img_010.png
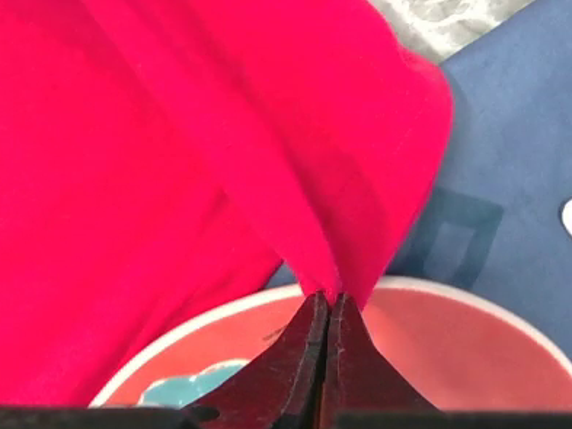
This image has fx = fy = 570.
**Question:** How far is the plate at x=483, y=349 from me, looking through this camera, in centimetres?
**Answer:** 19.2 cm

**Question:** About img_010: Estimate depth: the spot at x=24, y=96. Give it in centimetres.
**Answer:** 17.9 cm

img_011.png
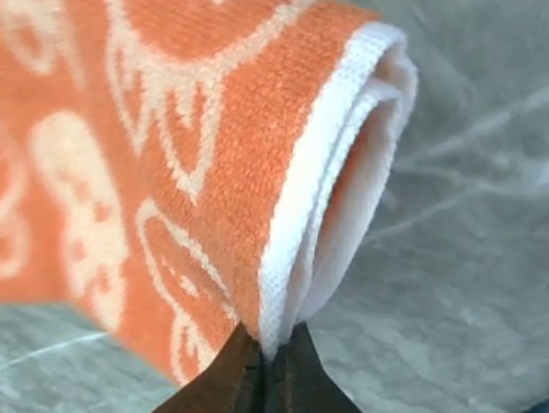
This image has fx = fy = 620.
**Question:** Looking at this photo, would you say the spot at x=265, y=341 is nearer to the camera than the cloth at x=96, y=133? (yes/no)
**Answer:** yes

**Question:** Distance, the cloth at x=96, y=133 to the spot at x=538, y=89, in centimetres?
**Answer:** 13.7 cm

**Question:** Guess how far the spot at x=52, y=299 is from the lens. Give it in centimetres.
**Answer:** 22.0 cm

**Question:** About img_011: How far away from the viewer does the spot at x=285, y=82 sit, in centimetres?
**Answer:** 11.0 cm

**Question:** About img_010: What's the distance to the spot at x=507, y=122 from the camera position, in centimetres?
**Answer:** 18.9 cm

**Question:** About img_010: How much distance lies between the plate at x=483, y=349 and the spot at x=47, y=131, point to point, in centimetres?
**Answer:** 15.8 cm

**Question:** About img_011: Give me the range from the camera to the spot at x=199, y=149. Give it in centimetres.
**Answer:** 12.3 cm

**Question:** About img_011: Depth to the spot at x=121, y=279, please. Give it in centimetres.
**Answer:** 18.6 cm

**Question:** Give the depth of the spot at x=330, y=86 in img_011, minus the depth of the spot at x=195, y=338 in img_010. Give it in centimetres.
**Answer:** -7.7 cm

